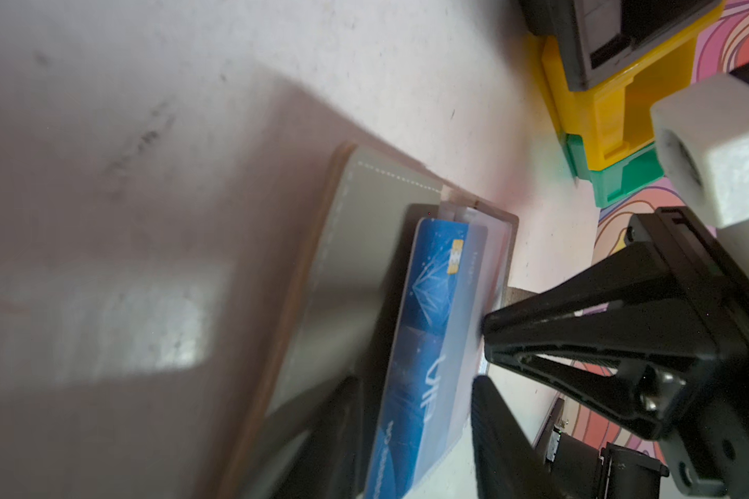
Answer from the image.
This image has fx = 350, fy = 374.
Query: In order to align with the yellow bin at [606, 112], should the arm translate left or right?
Result: right
Query: How far into the scene is the yellow bin, counting from the camera? (Unit: centimetres)
Result: ~20 cm
